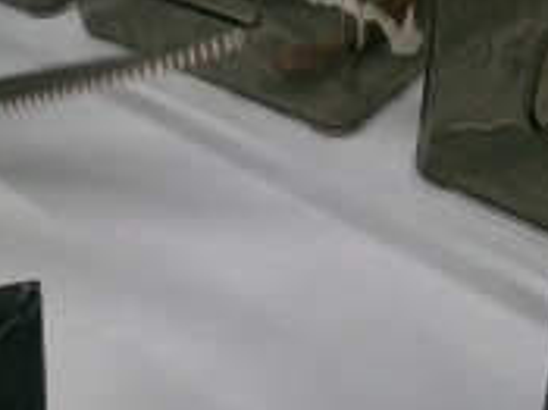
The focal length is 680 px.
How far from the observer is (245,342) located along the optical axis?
0.176m

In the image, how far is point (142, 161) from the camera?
0.239 m

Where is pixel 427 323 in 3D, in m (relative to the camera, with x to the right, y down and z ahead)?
(0.039, 0.031, 0.177)

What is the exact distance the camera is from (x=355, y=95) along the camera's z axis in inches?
9.15

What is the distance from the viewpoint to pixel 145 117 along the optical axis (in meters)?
0.258

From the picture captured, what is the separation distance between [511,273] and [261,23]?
11.4 cm

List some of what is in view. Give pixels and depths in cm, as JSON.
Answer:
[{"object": "knife", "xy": [32, 89], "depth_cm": 22.3}]

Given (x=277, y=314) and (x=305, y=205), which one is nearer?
(x=277, y=314)

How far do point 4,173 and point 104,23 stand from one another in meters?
0.090

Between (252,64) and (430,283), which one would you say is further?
(252,64)

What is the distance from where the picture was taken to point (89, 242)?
0.689 ft

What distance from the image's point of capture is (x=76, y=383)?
0.558 feet

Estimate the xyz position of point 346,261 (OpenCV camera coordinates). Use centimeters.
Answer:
(2.0, 1.6, 19.6)

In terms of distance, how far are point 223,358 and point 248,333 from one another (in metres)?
0.010

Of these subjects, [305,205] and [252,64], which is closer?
[305,205]

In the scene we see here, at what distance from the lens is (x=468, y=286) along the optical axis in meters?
0.186

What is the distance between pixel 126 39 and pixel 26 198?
0.096 m

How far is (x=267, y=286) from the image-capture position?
0.191 metres
